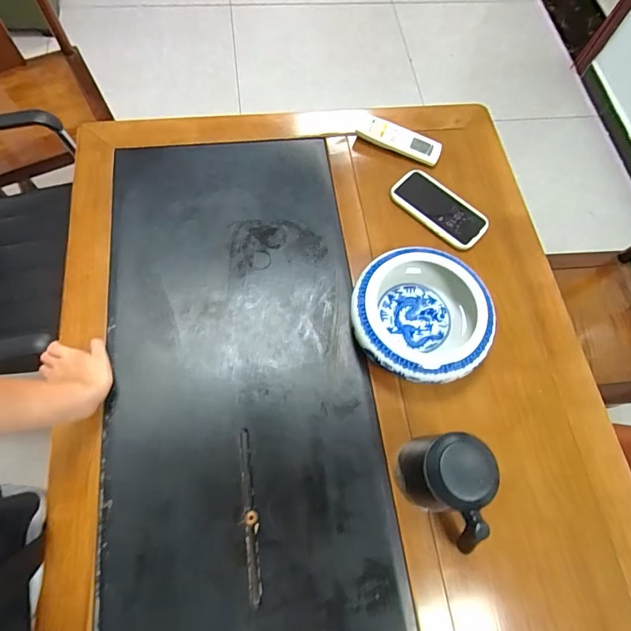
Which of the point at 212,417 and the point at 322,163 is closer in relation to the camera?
the point at 212,417

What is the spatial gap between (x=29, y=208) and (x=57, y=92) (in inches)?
14.72

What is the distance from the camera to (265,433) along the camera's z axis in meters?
0.57

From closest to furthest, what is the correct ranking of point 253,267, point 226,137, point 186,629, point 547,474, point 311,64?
point 186,629, point 547,474, point 253,267, point 226,137, point 311,64

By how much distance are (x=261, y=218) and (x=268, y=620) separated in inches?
22.13

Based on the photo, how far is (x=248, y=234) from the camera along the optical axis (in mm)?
677

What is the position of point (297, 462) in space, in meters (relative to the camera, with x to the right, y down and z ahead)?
(-0.024, 0.200, 0.560)

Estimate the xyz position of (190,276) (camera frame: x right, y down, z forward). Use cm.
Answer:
(-19.6, -6.1, 64.9)

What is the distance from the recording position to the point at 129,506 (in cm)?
51.7

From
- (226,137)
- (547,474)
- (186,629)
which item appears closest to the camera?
(186,629)

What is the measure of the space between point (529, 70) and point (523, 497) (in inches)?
71.17

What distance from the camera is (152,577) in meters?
0.49

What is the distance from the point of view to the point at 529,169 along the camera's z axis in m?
1.60

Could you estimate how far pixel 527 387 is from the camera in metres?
0.59

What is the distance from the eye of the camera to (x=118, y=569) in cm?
48.8

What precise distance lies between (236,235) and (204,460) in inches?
13.71

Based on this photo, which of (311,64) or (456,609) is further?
(311,64)

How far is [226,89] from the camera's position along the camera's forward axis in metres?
1.73

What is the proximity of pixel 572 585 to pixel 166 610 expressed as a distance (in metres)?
0.48

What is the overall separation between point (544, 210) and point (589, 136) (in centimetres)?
29.6

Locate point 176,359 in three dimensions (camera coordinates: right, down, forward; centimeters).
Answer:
(-20.2, 6.4, 59.7)

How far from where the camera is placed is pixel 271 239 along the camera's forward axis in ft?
2.21
